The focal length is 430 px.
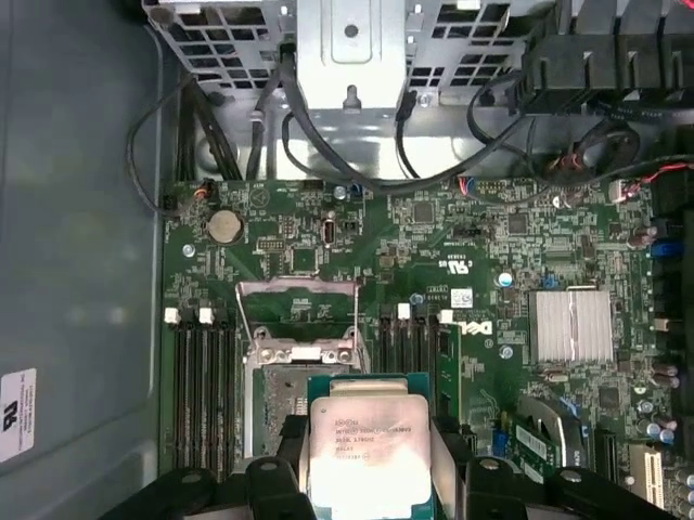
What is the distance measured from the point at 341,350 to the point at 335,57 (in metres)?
0.156

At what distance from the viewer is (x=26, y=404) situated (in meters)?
0.159

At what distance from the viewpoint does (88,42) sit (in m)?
0.197

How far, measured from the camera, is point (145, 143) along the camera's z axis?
25.1 cm

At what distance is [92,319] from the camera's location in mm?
200

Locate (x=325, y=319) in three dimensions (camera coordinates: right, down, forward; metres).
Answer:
(-0.011, 0.033, 0.263)

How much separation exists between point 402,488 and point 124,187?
19.9 cm

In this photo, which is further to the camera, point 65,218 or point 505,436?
point 505,436

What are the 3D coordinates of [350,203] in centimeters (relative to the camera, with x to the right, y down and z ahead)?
(0.4, -3.8, 26.9)

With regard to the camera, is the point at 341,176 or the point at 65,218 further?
the point at 341,176

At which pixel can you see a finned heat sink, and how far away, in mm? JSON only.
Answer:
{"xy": [575, 326], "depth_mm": 251}

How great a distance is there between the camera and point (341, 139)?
0.286m

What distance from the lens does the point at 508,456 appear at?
241 millimetres

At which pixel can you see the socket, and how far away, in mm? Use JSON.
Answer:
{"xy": [280, 402], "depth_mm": 256}

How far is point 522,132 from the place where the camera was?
0.880 ft

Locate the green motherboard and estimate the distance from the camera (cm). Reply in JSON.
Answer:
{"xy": [477, 239], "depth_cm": 26.5}

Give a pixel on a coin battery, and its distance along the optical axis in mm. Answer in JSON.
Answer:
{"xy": [225, 226], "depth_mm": 263}

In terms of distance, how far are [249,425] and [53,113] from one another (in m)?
0.189

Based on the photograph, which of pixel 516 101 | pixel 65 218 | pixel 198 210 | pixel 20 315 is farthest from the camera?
pixel 198 210

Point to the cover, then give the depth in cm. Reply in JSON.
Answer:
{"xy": [301, 347], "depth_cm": 25.3}

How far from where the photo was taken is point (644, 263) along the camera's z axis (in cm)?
26.2

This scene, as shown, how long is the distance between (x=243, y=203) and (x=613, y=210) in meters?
0.230
